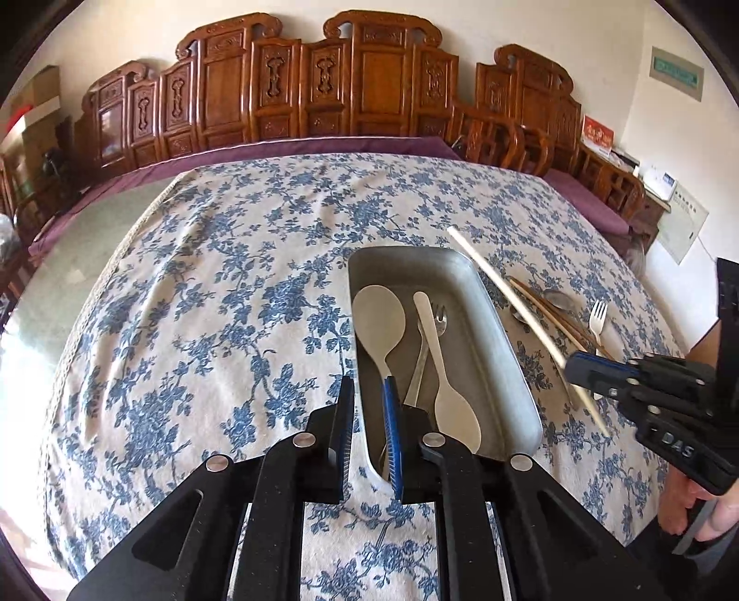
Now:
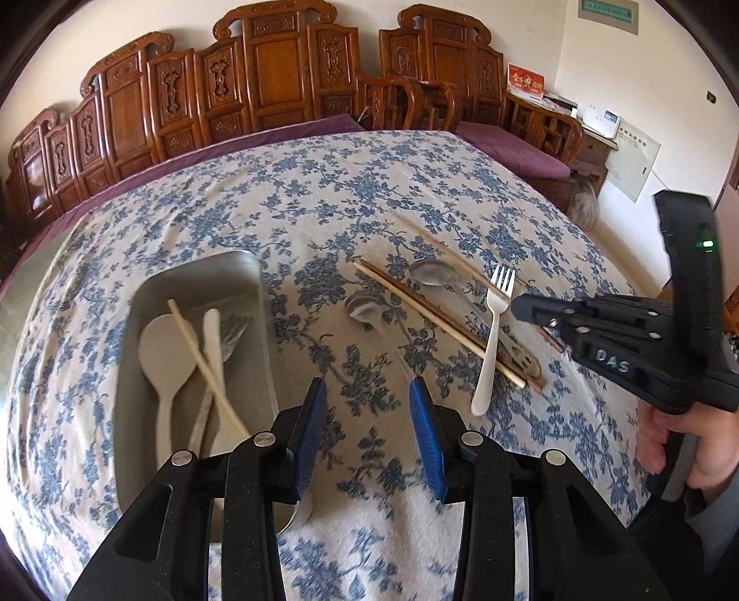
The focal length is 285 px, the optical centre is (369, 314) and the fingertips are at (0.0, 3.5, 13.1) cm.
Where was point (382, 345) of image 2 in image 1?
[536, 344]
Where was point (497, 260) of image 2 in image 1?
[594, 299]
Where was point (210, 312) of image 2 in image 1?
[420, 294]
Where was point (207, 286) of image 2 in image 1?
[405, 271]
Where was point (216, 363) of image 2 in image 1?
[433, 340]
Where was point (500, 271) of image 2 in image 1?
[597, 306]
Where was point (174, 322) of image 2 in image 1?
[387, 295]
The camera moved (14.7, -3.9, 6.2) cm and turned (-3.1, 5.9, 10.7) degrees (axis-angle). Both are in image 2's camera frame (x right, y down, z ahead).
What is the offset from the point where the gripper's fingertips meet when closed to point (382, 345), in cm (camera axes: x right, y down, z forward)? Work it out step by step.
Same point in image 1: (536, 344)
Lens distortion: too large to triangulate
Estimated depth ≈ 22.8 cm
Right of the camera = (x - centre x) · depth / focal length = (382 - 369) · 22.8 / 285 = 1.0 cm
Down from the camera = (y - centre y) · depth / focal length = (345 - 314) · 22.8 / 285 = 2.5 cm
From the fingertips = (right, down, depth) - fingertips = (1.0, 2.5, 22.8) - (0.0, 3.5, 13.1) = (1.0, -1.0, 9.7) cm
If I closed now, would that point be between the fingertips? no
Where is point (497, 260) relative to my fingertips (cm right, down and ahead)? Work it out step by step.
Same point in image 1: (594, 299)
Lens distortion: too large to triangulate
Estimated depth ≈ 29.7 cm
Right of the camera ≈ 14.6 cm
Down from the camera ≈ -6.2 cm
From the fingertips = (right, down, depth) - fingertips = (14.6, -6.2, 29.7) - (0.0, 3.5, 13.1) = (14.6, -9.7, 16.6) cm
If I closed now, would that point be between the fingertips? no
